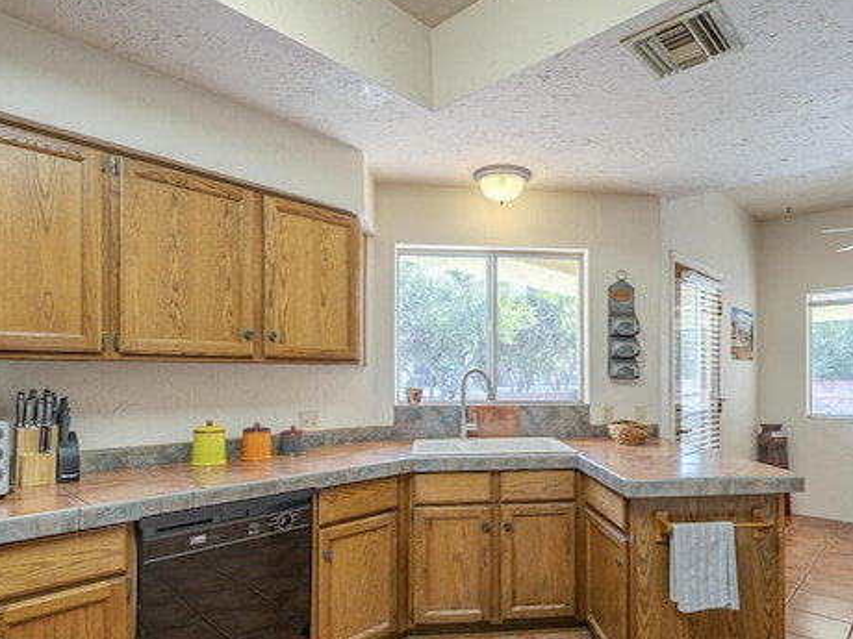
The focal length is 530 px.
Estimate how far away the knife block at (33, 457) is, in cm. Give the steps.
Edge pixels: (34, 426), (34, 487)
Actual size parallel to the image plane ≈ 20.8 cm
Size in the image = 487 - 426 = 61 px
Depth = focal length × actual size / size in the image = 530 × 20.8 / 61 = 180.7 cm
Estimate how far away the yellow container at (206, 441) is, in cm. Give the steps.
Edge pixels: (208, 420), (208, 467)
Actual size parallel to the image plane ≈ 19.8 cm
Size in the image = 467 - 420 = 47 px
Depth = focal length × actual size / size in the image = 530 × 19.8 / 47 = 223.3 cm
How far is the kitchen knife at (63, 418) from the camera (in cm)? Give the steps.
Edge pixels: (62, 396), (62, 445)
Actual size parallel to the image plane ≈ 17.6 cm
Size in the image = 445 - 396 = 49 px
Depth = focal length × actual size / size in the image = 530 × 17.6 / 49 = 190.4 cm
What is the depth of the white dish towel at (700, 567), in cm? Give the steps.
Edge pixels: (704, 522), (704, 611)
Actual size parallel to the image plane ≈ 32.9 cm
Size in the image = 611 - 522 = 89 px
Depth = focal length × actual size / size in the image = 530 × 32.9 / 89 = 195.9 cm
